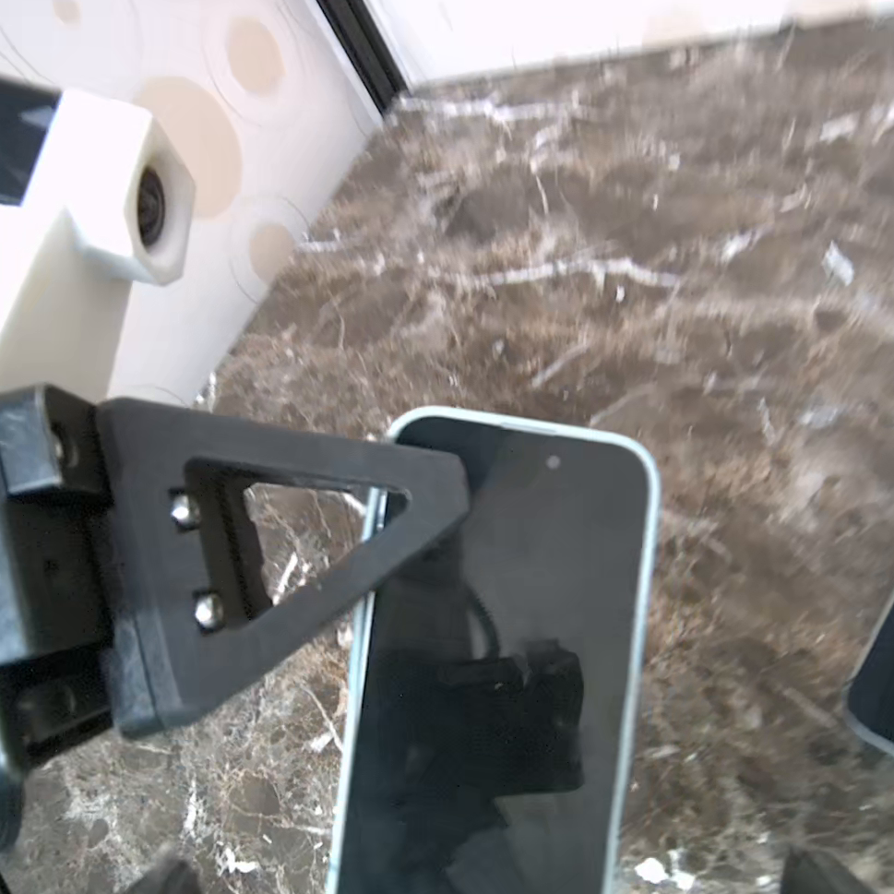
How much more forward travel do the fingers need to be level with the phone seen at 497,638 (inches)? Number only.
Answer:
2.7
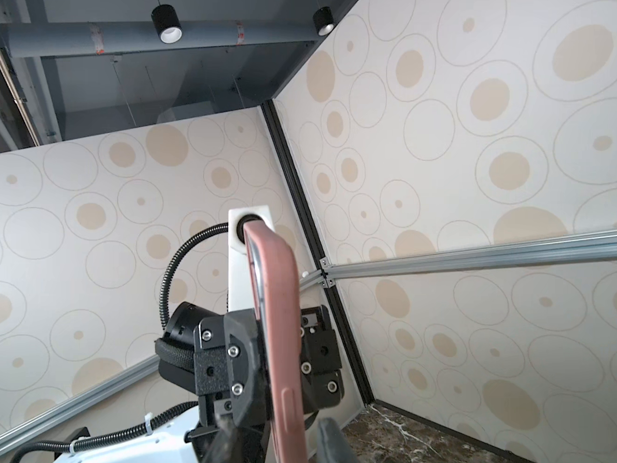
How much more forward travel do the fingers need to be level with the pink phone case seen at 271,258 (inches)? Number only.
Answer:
1.3
